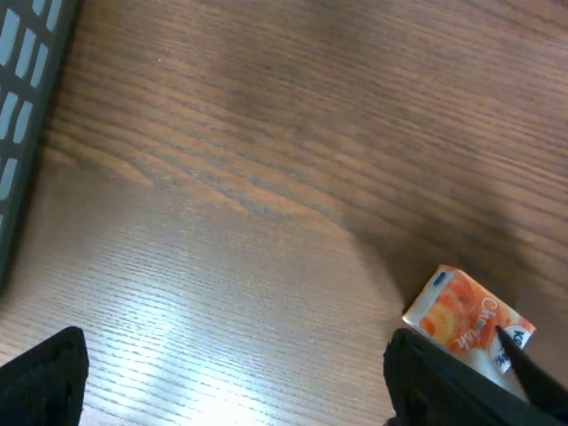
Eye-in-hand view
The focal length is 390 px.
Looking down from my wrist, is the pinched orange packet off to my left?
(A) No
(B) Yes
A
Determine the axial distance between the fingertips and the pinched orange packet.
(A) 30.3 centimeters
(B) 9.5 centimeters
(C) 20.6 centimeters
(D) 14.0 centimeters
D
